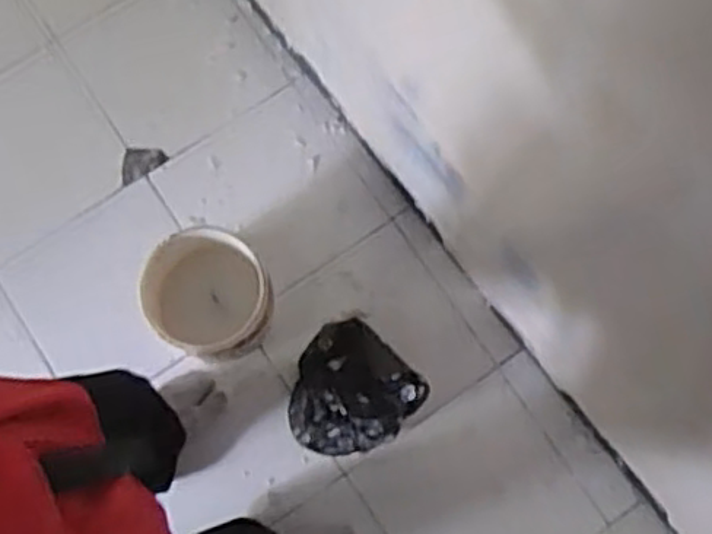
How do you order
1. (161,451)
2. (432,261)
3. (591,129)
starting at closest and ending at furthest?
(591,129), (161,451), (432,261)

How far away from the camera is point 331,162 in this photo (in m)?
1.574

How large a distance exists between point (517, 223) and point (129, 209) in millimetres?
731

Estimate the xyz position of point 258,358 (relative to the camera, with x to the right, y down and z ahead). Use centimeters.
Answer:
(-15.9, 14.9, 147.9)

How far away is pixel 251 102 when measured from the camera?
1.616 m

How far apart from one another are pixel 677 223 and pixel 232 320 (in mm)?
830

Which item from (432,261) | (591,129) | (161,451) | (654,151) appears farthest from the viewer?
(432,261)

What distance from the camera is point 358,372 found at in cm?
143.0

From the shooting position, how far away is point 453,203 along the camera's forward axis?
137.1cm

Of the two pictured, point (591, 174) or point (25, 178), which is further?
point (25, 178)

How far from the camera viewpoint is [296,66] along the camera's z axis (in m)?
1.586

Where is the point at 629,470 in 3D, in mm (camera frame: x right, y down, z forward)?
(440, 328, 1464)

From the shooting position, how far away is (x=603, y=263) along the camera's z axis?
978 millimetres

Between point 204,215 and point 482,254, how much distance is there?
1.661 feet

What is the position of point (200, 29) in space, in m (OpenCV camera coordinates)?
(-0.285, -0.434, 1.653)

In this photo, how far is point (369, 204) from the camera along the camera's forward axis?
1.570 metres

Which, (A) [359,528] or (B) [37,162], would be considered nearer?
(A) [359,528]

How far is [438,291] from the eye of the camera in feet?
5.111

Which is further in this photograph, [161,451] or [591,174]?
[161,451]

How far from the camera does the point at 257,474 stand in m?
1.448

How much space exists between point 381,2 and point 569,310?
0.572 metres

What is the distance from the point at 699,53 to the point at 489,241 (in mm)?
682

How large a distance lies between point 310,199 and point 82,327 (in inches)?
17.62
